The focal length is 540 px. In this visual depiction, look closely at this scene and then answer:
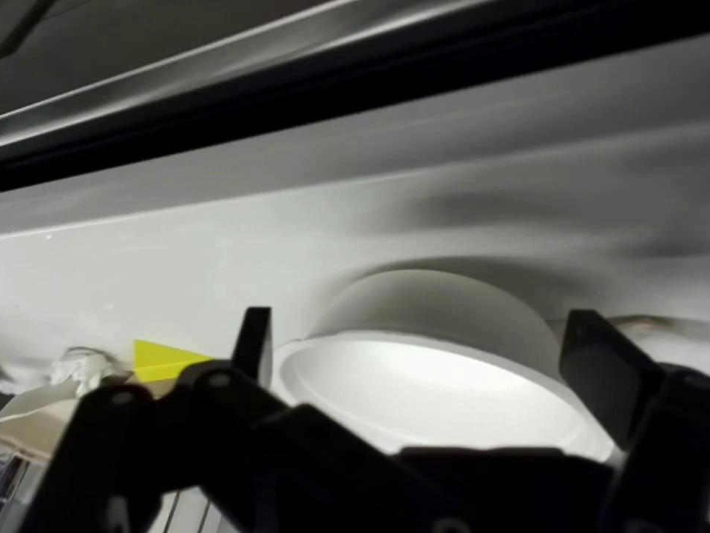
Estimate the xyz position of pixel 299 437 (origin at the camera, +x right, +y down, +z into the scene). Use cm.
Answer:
(-0.9, 2.8, 8.9)

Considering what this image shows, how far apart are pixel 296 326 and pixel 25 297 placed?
0.639 ft

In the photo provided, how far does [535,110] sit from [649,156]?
0.121 ft

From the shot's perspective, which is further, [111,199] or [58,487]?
[111,199]

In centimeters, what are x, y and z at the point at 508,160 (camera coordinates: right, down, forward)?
(5.0, -3.5, 18.4)

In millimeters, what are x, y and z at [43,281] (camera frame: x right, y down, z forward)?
(-197, 10, 330)

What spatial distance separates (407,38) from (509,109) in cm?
5.0

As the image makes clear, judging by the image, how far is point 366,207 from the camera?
21.6 cm

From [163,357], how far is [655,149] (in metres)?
0.346

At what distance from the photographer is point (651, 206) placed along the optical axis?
19.4 centimetres

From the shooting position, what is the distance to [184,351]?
39.9cm

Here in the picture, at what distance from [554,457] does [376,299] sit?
133 millimetres

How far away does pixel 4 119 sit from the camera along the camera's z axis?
280 mm

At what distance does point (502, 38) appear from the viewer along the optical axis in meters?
0.202

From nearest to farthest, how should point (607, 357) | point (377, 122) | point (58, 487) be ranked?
point (58, 487)
point (607, 357)
point (377, 122)

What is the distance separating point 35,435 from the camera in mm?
607

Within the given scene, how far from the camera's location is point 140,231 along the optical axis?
25.6 cm

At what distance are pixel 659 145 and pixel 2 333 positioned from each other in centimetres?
48.3

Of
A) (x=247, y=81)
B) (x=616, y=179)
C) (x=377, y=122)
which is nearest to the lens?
(x=616, y=179)

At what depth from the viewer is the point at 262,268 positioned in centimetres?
27.1

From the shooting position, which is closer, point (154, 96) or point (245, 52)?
point (245, 52)

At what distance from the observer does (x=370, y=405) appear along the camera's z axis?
0.311m

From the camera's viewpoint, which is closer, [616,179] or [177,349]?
[616,179]
